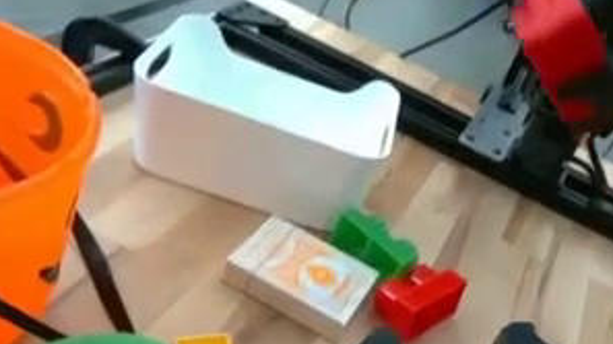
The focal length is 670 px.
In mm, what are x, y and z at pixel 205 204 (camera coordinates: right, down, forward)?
(-76, 26, 523)

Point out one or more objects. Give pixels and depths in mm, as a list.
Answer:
- orange card [304, 272]: 462 mm

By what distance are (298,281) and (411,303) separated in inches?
3.11

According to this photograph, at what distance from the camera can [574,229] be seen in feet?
2.116

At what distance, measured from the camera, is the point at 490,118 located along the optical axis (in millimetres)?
737

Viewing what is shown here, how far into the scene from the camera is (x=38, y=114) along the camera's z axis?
0.393m

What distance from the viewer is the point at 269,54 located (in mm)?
738

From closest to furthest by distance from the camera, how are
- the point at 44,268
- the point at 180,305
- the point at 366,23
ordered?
the point at 44,268, the point at 180,305, the point at 366,23

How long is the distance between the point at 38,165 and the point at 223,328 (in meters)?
0.146

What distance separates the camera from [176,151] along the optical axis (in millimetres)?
516

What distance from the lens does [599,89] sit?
314 mm

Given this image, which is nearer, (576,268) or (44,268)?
(44,268)

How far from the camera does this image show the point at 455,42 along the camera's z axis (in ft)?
10.816

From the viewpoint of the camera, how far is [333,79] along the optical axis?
723mm

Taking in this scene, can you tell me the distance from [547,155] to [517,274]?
160mm

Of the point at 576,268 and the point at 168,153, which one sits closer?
the point at 168,153

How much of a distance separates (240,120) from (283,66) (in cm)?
25.7

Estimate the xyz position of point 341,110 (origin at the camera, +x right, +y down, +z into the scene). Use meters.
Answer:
(0.032, -0.053, 0.595)
